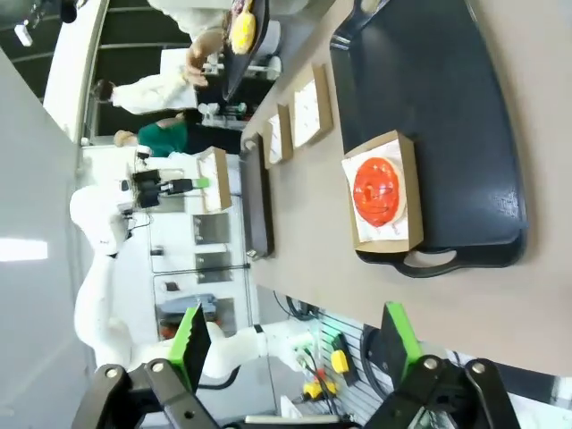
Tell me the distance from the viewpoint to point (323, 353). 0.99 m
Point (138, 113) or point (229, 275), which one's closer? point (138, 113)
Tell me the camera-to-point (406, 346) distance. 0.10 m
